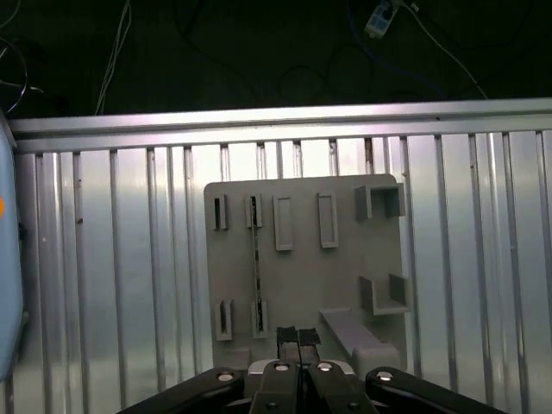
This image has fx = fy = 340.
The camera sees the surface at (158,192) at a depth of 0.368 metres.
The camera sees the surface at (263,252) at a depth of 0.362 metres.
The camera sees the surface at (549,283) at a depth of 0.380 metres.
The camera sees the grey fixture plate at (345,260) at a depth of 0.364 metres.
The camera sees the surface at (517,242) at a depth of 0.381 metres.
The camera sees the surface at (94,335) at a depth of 0.360 metres.
